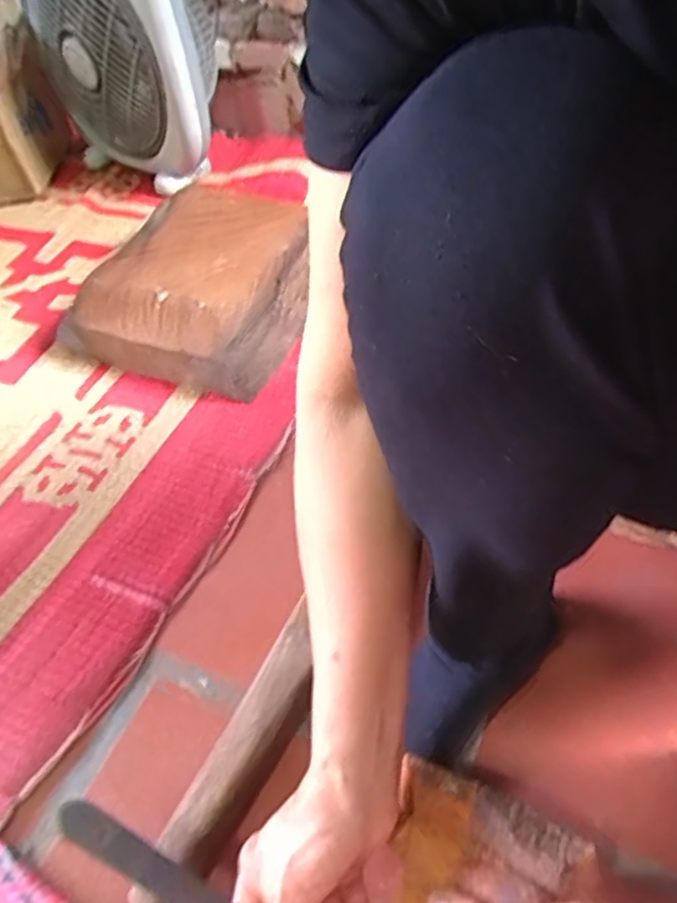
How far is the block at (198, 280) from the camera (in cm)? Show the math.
Edges: (89, 275), (299, 337)
True size ~ 26.9 cm
Size in pixels = sqrt((299 - 89)**2 + (337 - 275)**2) = 219 px
Focal length ~ 670 px
Distance = focal length * true size / size in pixels = 670 * 26.9 / 219 = 82.3 cm
